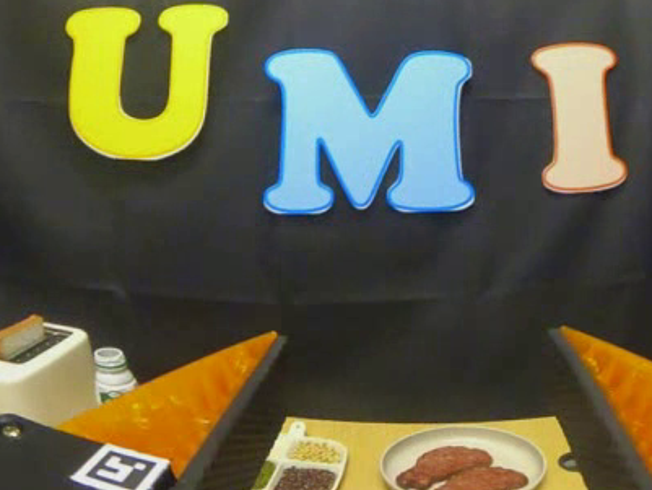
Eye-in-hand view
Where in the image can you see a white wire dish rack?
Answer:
Not in the image
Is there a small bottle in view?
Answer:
Yes
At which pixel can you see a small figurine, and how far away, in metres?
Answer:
Not in view
